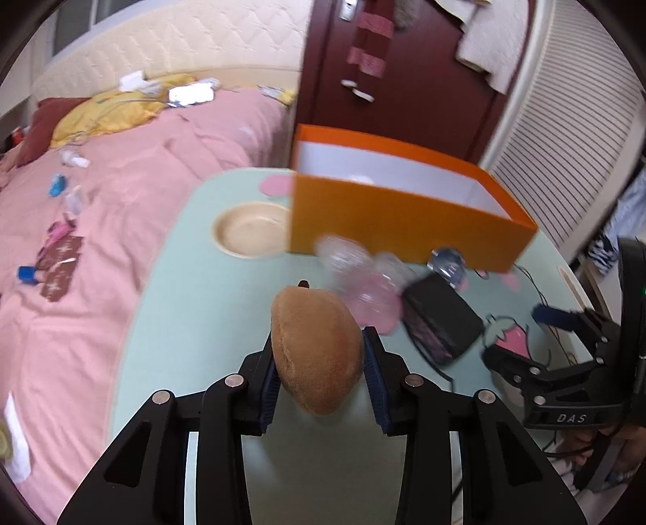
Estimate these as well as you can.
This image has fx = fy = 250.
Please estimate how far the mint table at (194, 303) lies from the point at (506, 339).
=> Approximately 0.245 m
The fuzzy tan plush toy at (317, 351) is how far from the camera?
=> Approximately 0.083 m
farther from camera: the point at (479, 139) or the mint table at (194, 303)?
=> The point at (479, 139)
